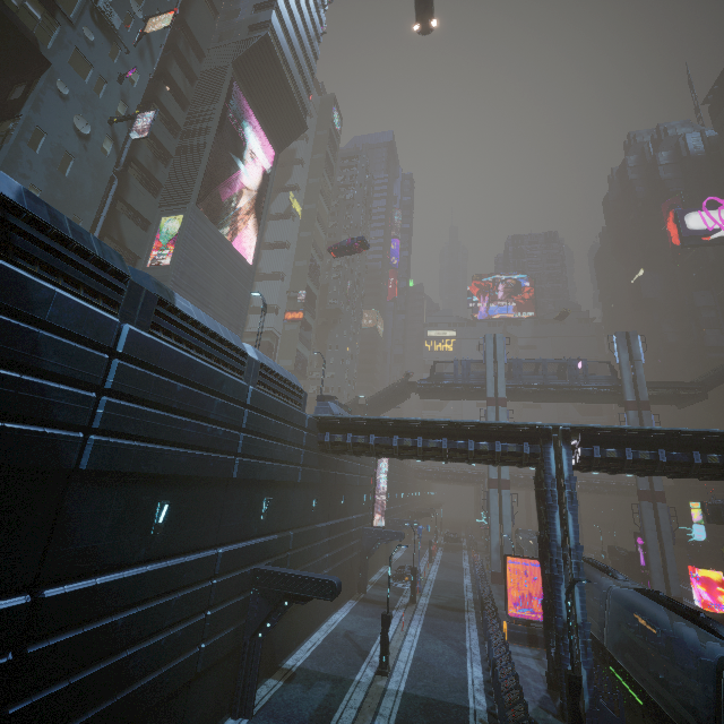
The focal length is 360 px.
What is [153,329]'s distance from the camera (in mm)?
10562

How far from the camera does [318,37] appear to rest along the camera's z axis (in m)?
43.9

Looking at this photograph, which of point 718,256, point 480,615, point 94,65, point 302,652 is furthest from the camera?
point 718,256

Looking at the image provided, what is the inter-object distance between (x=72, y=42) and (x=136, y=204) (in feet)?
28.4

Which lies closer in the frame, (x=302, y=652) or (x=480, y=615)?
(x=302, y=652)

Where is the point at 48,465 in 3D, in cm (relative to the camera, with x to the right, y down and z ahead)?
(-644, 212, 742)

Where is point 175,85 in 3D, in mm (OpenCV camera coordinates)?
(-15285, -22719, 29734)

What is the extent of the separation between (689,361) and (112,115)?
93.2m

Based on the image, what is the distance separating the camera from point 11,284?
6828 millimetres

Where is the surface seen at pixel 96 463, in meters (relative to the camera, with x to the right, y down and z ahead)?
(-6.17, 2.35, 8.41)

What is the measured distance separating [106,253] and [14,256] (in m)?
2.34

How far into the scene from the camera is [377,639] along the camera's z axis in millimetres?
21094

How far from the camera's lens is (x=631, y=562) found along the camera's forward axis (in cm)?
3928

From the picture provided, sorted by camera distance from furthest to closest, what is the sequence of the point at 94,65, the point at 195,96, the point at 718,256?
1. the point at 718,256
2. the point at 195,96
3. the point at 94,65

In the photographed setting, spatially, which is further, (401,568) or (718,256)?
(718,256)

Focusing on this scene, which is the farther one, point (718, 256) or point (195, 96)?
point (718, 256)

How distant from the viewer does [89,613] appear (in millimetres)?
8250

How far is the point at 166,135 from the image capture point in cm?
2859

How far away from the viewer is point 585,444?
17906mm

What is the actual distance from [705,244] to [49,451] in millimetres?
76531

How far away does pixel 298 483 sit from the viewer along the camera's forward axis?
19375 mm

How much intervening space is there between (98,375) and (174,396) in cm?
244

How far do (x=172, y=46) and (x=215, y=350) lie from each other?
105 feet
